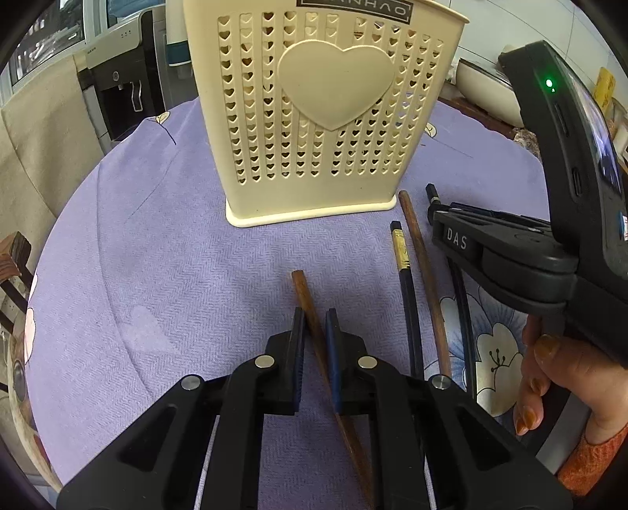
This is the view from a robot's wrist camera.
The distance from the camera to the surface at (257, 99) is 93 millimeters.
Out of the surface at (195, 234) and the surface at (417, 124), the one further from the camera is the surface at (195, 234).
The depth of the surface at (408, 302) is 134 millimeters.
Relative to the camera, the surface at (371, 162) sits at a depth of 143 millimeters.
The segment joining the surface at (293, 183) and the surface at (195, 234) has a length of 78 millimeters.
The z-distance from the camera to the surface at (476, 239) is 76 millimeters.
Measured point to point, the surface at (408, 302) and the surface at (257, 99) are 137 millimeters apart.
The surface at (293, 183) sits 146 millimeters from the camera.
